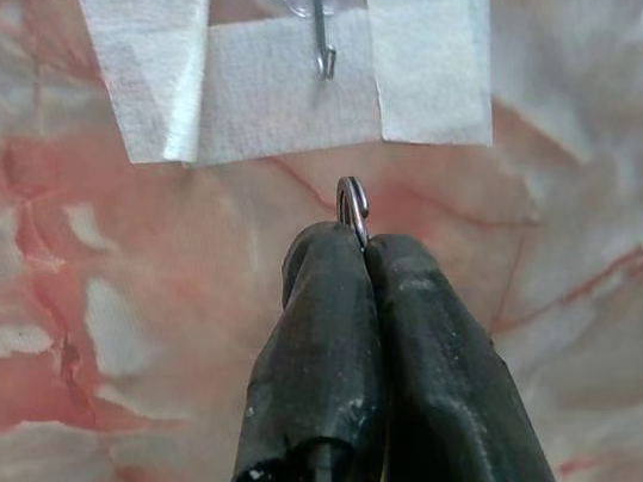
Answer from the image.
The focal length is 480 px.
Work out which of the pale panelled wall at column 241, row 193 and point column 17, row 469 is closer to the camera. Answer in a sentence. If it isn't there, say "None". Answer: None
Locate a small metal hook and estimate the distance from the camera (mm). If it isn't there, say "None". Answer: column 322, row 41, 132 mm
